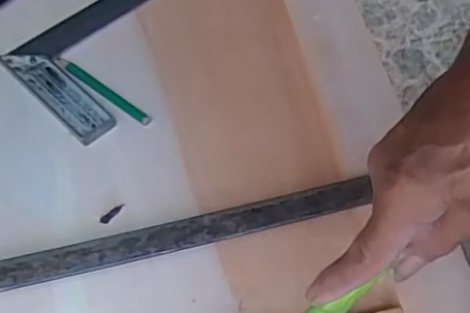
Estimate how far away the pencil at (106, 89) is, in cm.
64.1
